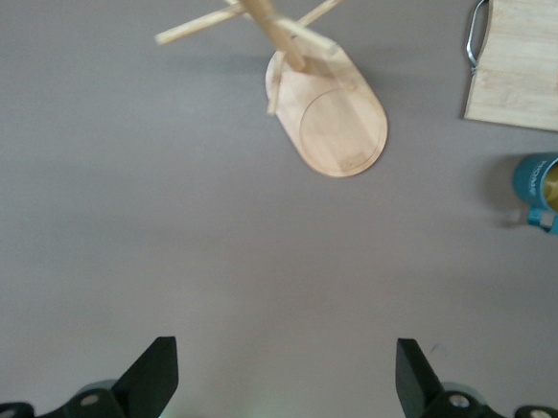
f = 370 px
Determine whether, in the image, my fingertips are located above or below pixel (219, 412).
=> above
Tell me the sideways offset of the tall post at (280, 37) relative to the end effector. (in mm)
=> 21 millimetres to the left
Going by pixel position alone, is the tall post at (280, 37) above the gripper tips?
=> yes
